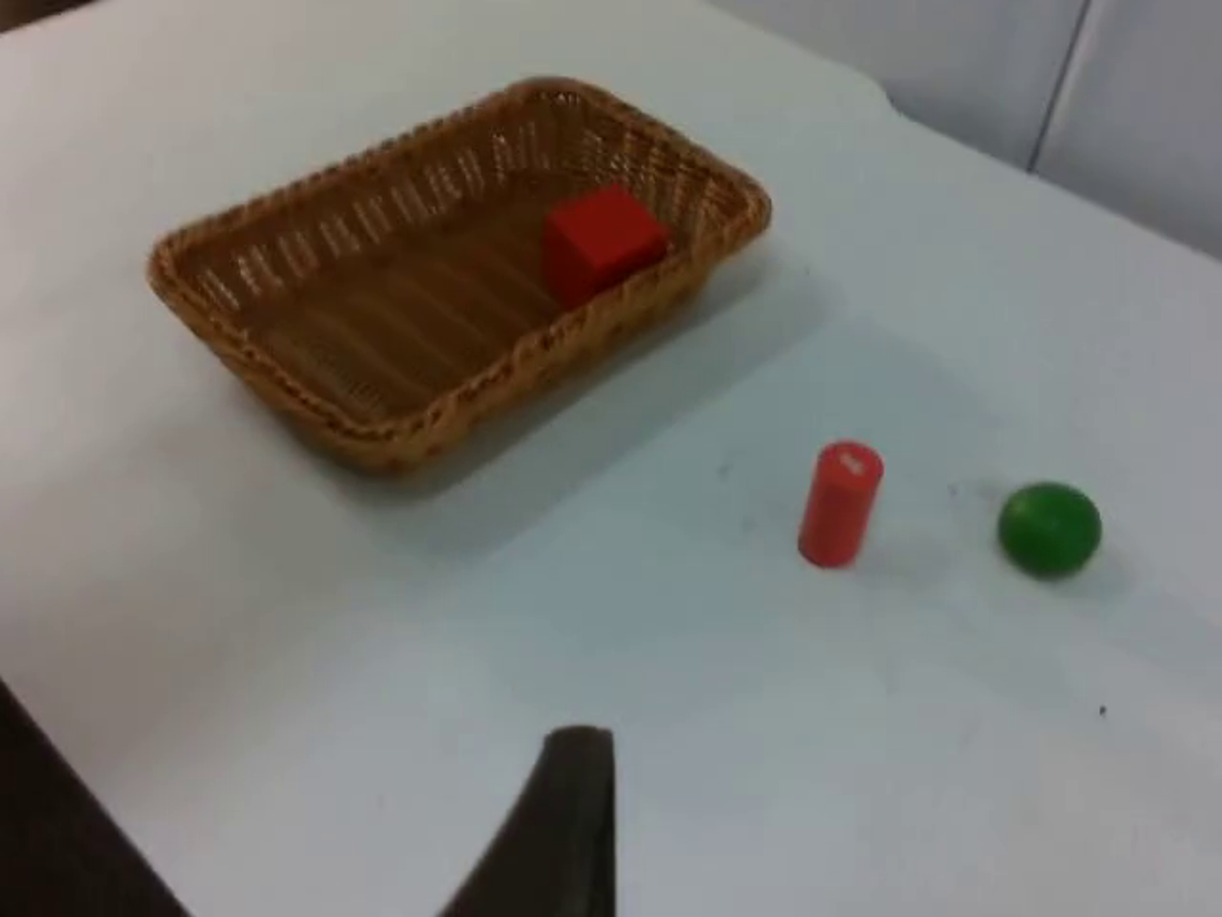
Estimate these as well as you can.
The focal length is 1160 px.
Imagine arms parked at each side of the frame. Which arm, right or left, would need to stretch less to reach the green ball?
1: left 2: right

2

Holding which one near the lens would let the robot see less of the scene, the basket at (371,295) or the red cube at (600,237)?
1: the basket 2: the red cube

1

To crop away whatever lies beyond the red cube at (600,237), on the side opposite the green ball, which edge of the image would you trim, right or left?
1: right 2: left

2

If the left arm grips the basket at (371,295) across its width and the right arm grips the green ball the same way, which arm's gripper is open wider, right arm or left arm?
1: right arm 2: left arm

2

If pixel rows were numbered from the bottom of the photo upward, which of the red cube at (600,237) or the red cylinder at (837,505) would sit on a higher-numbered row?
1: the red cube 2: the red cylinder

1

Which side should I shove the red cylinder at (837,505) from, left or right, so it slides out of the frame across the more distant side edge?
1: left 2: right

2

